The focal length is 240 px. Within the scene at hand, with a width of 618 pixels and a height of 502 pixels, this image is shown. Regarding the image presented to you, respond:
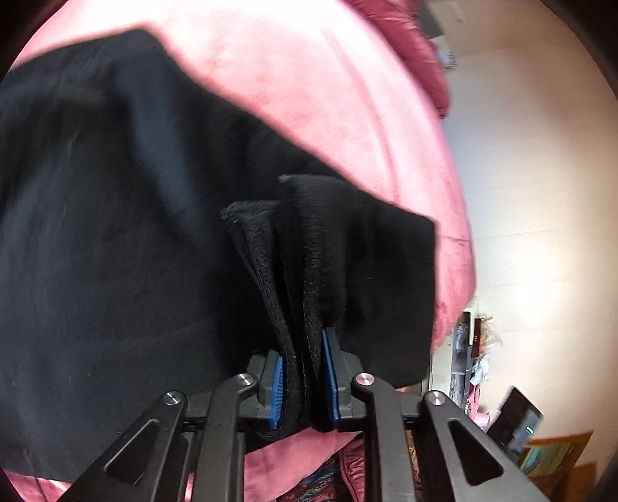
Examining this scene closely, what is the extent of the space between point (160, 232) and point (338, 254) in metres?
0.095

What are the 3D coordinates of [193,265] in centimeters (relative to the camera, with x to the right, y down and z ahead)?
(-6.0, -0.3, 12.1)

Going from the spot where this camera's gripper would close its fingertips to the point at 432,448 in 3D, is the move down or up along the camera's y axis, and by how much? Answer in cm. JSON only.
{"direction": "down", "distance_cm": 1.8}

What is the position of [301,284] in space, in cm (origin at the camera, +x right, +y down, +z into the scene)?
(-0.1, 0.6, 10.8)

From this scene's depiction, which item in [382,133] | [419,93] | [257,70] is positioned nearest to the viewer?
[257,70]

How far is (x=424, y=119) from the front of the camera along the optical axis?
1.987 feet

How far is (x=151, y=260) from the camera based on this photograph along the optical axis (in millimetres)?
105

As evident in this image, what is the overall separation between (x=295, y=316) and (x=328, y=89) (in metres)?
0.266

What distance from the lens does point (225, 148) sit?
13.2cm

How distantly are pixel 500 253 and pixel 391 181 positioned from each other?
1651 millimetres

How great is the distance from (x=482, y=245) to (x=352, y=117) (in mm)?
1709

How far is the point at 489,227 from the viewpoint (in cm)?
135.6

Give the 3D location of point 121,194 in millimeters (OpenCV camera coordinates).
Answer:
(-94, -39, 91)

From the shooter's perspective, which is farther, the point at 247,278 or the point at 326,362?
the point at 247,278

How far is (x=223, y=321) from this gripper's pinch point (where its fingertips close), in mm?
46

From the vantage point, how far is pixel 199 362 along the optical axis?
115 mm

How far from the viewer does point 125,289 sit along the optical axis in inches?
3.72

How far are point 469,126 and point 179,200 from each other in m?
2.295

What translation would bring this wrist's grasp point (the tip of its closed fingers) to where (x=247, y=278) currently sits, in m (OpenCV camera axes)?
(-0.033, -0.030, 0.008)

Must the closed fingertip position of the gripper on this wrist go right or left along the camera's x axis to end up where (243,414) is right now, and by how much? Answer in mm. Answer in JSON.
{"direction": "left", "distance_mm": 19}

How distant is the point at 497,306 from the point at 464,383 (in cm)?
60.2

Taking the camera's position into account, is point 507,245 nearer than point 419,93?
No

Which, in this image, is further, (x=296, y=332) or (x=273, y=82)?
(x=273, y=82)

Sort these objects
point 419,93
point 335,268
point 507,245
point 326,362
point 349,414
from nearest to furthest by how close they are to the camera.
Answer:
point 349,414
point 326,362
point 335,268
point 419,93
point 507,245

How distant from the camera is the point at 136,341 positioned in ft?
0.317

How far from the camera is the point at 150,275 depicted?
10.4 cm

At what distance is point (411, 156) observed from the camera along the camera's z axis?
388mm
